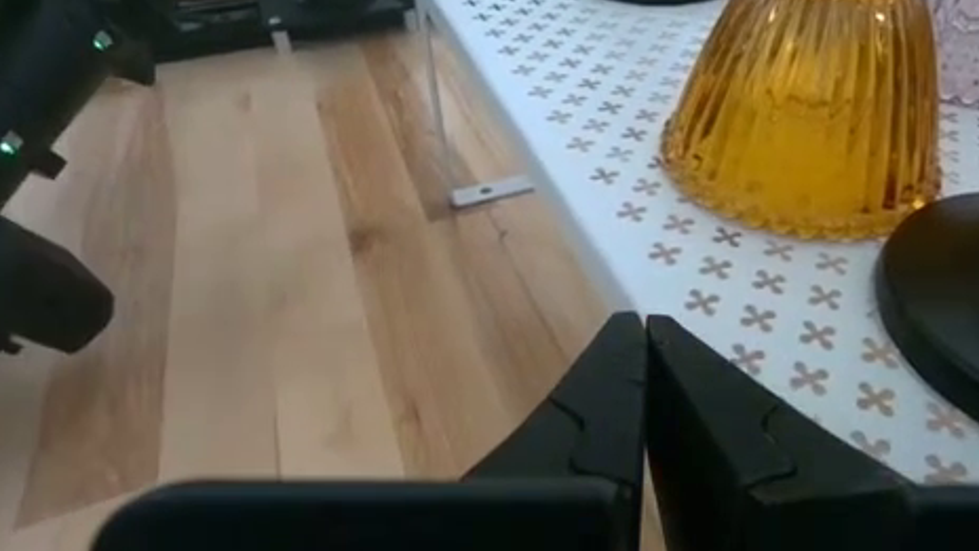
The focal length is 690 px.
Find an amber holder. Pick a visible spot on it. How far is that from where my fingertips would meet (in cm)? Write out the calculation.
Where the fingertips would meet: at (647, 347), depth ≈ 10.9 cm
Amber holder: at (819, 53), depth ≈ 14.6 cm
Ahead = object depth − fingertip depth = 14.6 − 10.9 = 3.7 cm
Right of the fingertips ≈ 4.0 cm
Down from the fingertips ≈ -5.6 cm
Distance = √(ahead² + right² + down²) = √(3.7² + 4.0² + (-5.6)²) = 7.8 cm
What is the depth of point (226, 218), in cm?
38.3
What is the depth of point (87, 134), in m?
0.46
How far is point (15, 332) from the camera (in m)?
0.26
